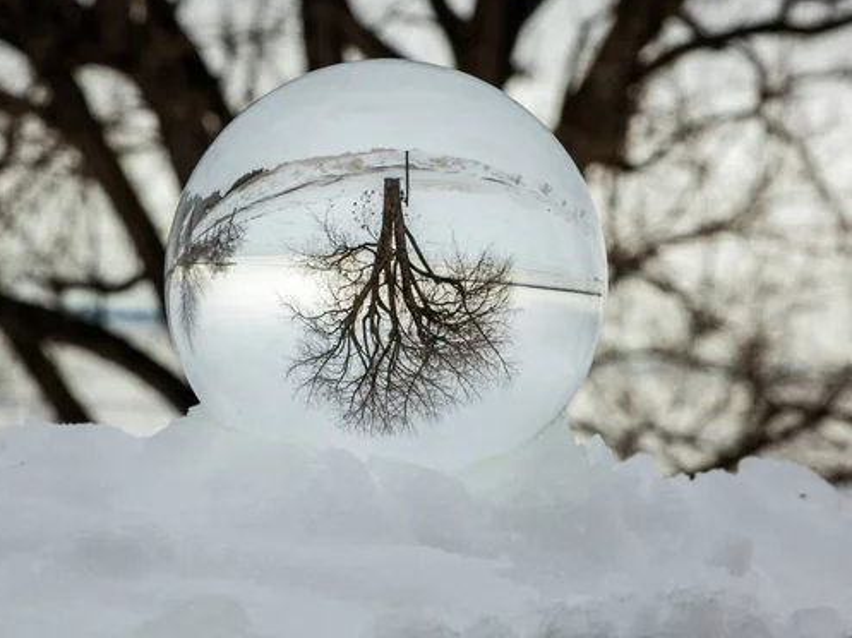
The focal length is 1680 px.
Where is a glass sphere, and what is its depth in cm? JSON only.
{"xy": [386, 266], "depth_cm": 30.4}
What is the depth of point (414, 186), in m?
0.305
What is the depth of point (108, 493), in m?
0.303
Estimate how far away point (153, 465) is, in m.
0.313
